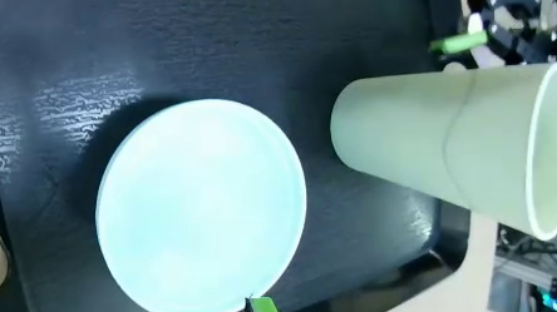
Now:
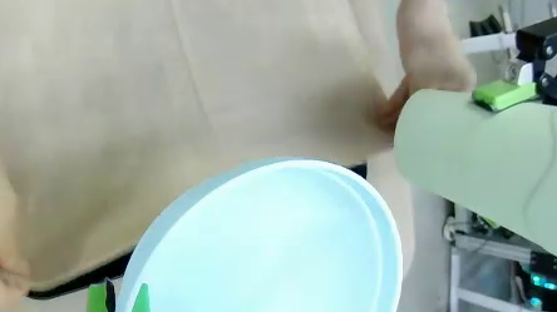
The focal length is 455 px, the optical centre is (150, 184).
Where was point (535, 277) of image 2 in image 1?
[545, 297]
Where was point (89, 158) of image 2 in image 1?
hidden
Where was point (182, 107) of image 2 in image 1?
hidden
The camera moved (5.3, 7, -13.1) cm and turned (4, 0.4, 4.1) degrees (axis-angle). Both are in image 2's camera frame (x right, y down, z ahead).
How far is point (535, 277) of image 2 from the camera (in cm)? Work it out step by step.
Match in image 1: (545, 297)
Lens distortion: too large to triangulate
Estimated depth ~ 168.3 cm
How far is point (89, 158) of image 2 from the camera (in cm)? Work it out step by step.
Match in image 1: hidden, so can't triangulate
Estimated depth ~ 39.9 cm
